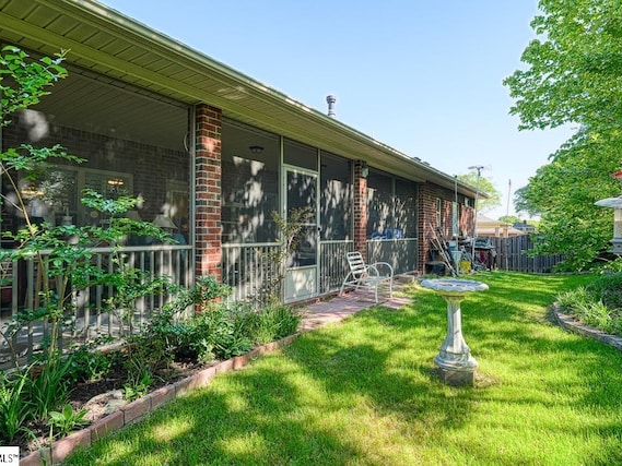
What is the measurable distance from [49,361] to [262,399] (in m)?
1.44

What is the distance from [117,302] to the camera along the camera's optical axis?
2942mm

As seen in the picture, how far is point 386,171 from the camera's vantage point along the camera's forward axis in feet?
26.7

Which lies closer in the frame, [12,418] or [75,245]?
[12,418]

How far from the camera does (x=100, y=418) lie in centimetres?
222

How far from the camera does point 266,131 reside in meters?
5.03

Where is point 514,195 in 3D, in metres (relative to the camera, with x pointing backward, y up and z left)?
(-67.56, 7.02, -38.29)

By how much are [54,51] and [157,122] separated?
2386 mm

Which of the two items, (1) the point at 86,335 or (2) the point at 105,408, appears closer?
(2) the point at 105,408

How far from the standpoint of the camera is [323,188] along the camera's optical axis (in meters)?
6.58

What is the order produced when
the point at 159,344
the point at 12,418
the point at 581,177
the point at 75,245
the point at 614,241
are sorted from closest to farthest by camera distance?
1. the point at 12,418
2. the point at 75,245
3. the point at 159,344
4. the point at 614,241
5. the point at 581,177

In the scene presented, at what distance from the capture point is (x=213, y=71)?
326cm

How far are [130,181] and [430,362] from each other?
564 centimetres

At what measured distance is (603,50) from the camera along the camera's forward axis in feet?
17.0

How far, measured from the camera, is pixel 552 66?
23.5ft

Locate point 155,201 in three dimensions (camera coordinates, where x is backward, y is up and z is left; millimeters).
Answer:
(-6428, 573, 2798)

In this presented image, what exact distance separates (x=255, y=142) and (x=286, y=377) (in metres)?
3.72

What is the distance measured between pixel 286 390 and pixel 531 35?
9436 mm

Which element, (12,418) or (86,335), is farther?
(86,335)

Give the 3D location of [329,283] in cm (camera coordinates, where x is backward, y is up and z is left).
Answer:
(-633, -89, -33)

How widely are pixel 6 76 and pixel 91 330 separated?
2819mm

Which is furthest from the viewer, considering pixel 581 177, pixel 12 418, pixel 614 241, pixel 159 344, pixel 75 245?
pixel 581 177

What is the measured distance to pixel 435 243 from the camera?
33.7ft
